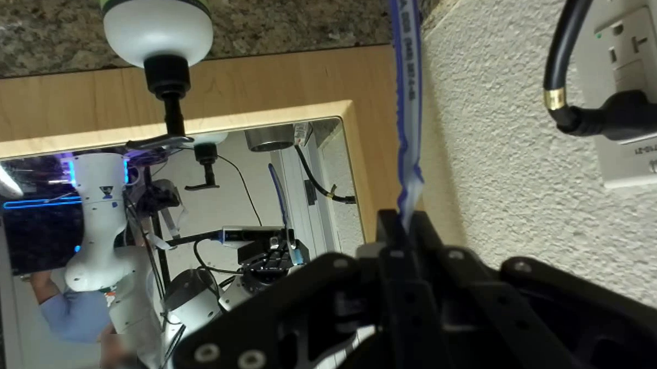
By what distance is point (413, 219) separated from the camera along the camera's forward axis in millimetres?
156

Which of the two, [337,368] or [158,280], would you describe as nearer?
[337,368]

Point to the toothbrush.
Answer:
[408, 95]

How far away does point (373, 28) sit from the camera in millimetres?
430

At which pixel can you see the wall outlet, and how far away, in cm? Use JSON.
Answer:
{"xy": [634, 84], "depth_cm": 21.3}

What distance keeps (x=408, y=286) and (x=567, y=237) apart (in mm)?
239

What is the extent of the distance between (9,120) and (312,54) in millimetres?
278

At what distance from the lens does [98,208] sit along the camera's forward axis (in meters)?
1.21

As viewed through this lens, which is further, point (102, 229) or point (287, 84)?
point (102, 229)

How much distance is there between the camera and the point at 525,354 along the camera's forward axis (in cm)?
7.6

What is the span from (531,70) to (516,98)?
0.082ft

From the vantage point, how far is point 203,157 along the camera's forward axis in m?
0.51

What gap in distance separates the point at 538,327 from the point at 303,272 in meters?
0.06

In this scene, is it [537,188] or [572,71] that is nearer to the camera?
[572,71]

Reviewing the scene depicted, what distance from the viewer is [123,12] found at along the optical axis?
0.809 feet

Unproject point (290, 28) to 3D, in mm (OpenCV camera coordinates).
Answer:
(-39, -159, 413)

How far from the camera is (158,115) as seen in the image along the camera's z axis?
1.237ft

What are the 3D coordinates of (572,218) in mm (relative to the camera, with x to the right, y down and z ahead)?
(171, 24, 279)

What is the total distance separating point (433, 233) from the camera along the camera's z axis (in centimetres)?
14.5
